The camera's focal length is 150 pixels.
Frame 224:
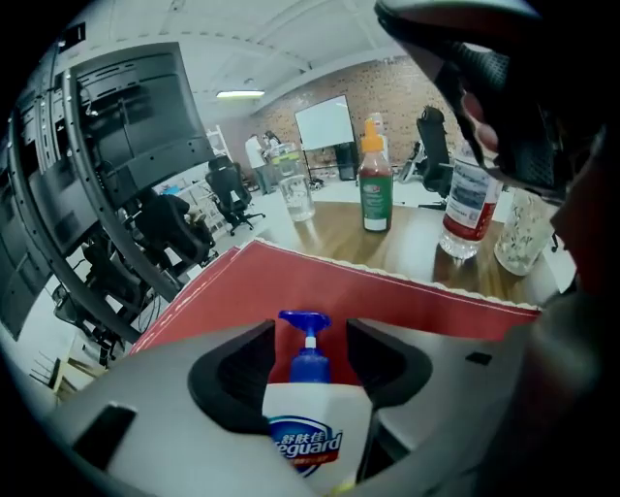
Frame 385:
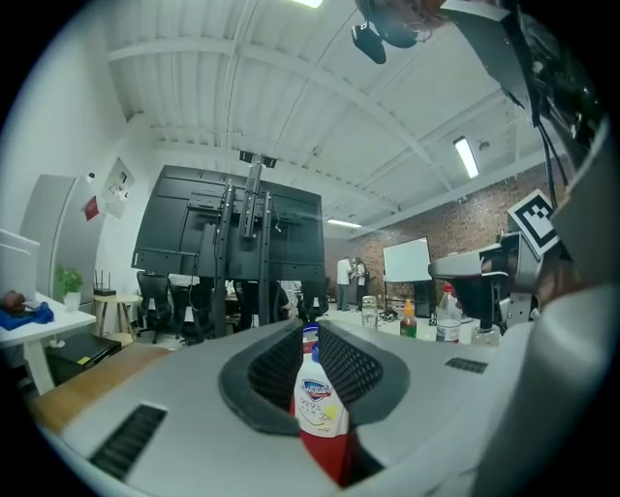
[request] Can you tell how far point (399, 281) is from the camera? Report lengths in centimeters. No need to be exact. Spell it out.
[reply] three hundred twenty-three centimetres
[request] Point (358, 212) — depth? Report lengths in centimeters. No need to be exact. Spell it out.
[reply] four hundred fifty-four centimetres
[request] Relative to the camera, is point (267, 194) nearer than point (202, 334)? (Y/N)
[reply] Y
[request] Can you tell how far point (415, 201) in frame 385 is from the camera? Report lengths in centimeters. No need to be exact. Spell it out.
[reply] three hundred seventy-five centimetres
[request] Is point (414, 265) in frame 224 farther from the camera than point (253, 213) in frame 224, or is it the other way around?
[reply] point (253, 213) in frame 224
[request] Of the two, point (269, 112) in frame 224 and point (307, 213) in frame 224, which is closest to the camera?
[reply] point (307, 213) in frame 224
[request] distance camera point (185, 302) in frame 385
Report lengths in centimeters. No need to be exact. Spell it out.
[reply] one hundred twenty-seven centimetres
